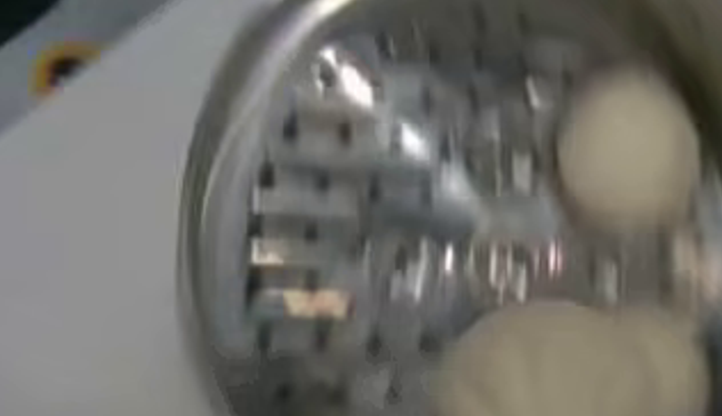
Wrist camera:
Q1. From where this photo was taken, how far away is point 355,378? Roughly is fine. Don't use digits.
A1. Thirty-five centimetres.

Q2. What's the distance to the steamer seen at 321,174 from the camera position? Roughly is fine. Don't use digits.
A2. Thirty-six centimetres.

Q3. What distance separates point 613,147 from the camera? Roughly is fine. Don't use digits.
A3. Thirty-five centimetres.

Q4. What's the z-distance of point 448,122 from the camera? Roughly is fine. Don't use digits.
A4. Thirty-eight centimetres.

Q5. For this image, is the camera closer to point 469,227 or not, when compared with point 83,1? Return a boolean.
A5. True

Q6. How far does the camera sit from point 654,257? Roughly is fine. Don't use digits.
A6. Thirty-seven centimetres.

